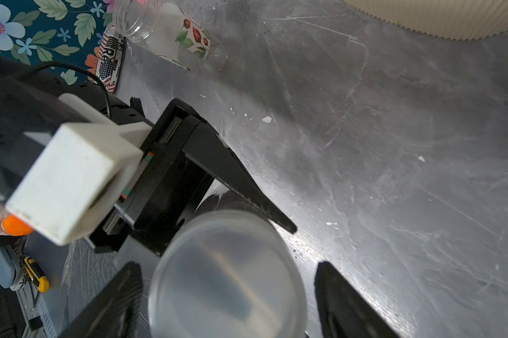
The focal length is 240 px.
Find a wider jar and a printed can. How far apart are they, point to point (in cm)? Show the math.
Wider jar: pixel (141, 17), depth ≈ 27.7 cm
Printed can: pixel (111, 57), depth ≈ 52.7 cm
Difference across the image ≈ 15.2 cm
Depth difference = 52.7 − 27.7 = 25.0 cm
Distance = √(difference across the image² + depth difference²) = √(15.2² + 25.0²) = 29.3 cm
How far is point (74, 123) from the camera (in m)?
0.079
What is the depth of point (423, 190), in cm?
24.4
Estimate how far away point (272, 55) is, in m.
0.352
